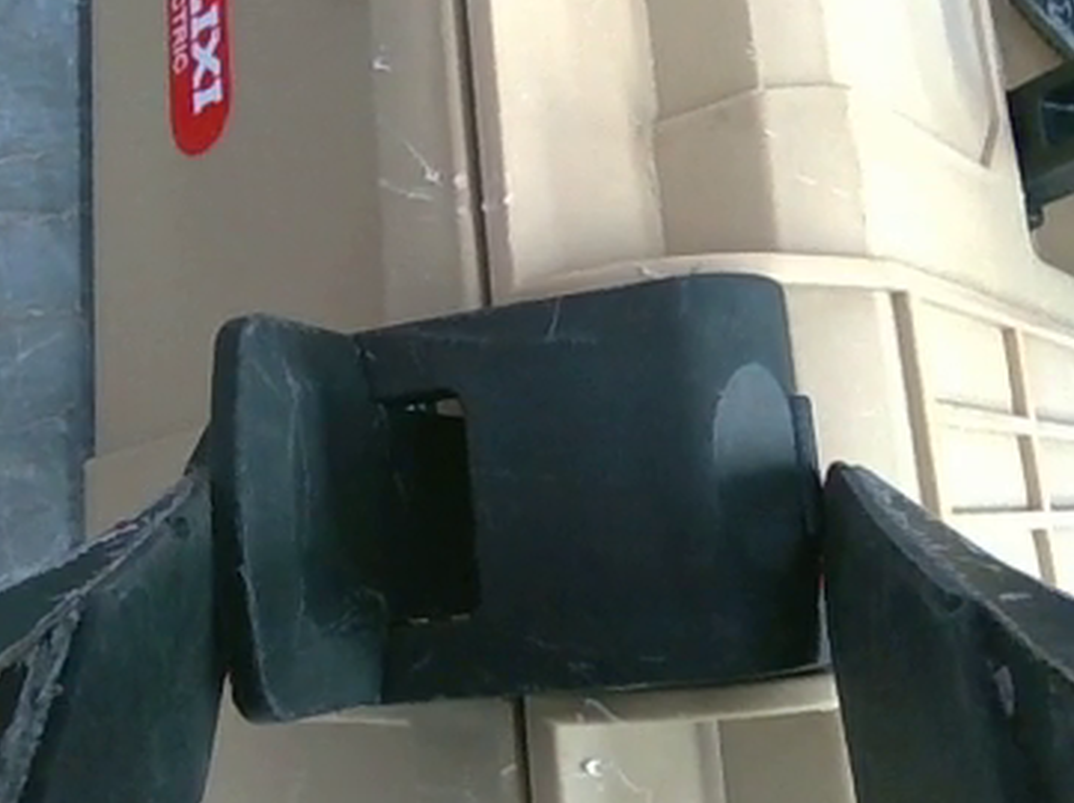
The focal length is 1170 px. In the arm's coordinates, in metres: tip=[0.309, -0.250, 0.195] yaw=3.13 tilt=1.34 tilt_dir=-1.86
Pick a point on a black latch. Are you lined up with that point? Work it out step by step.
Black latch: at (563, 486)
Where the gripper would land, going straight down: (534, 508)
Offset right in the picture ≈ -0.004 m
Offset up in the picture ≈ 0.001 m
Picture right, in the arm's axes = (cos(yaw), sin(yaw)) = (cos(3.13), sin(3.13)) = (-1.000, 0.012)
Picture up, in the arm's axes = (-sin(yaw), cos(yaw)) = (-0.012, -1.000)
Move = offset right * picture right + offset up * picture up = -0.004 * (-1.000, 0.012) + 0.001 * (-0.012, -1.000) = (0.004, -0.001) m
Goal = tip + move = (0.309, -0.250) + (0.004, -0.001) = (0.313, -0.251) m
Length of the move = sqrt(0.004^2 + (-0.001)^2) = 0.004 m
Lined up (within 0.02 m)? 0.004 < 0.02, so yes
